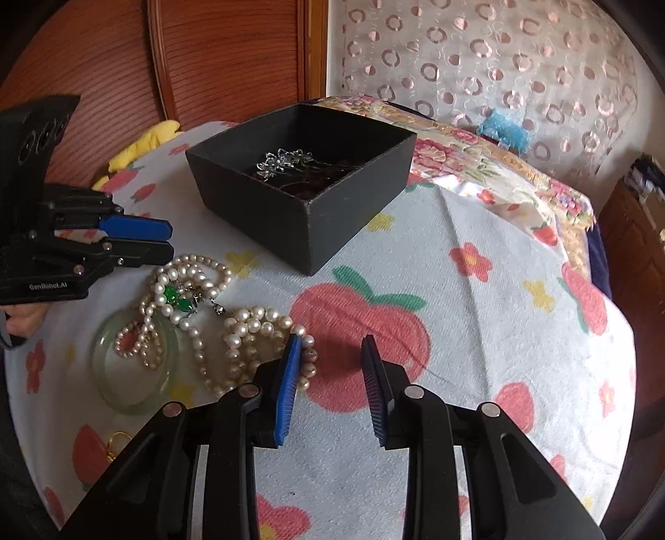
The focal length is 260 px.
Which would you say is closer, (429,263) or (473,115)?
(429,263)

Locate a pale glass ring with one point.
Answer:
(133,365)

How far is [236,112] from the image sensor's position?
828 mm

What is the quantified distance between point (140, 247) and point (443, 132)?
48.68 inches

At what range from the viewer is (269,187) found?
0.116 metres

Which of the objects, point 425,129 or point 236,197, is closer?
point 236,197

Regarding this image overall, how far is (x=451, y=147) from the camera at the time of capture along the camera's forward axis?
886mm

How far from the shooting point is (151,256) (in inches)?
5.42

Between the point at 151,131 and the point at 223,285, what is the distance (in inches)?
23.22

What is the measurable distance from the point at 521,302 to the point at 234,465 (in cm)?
18.7

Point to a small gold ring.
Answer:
(116, 443)

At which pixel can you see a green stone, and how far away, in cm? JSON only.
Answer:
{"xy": [173, 296], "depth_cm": 13.2}

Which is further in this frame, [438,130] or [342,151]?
[438,130]

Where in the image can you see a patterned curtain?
(498, 62)

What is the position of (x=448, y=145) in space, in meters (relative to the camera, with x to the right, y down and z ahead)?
(0.496, -0.570, 0.895)

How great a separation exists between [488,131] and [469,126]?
18.1 centimetres

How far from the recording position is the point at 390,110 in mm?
1048

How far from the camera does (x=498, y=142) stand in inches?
48.53

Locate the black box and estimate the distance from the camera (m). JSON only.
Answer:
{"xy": [299, 224], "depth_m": 0.122}

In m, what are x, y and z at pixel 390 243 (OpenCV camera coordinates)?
(0.040, -0.025, 0.172)

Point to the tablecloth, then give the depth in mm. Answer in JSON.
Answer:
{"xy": [478, 332], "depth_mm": 133}

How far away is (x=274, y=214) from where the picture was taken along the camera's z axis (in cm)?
13.0

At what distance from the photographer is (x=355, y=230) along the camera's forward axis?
0.554ft
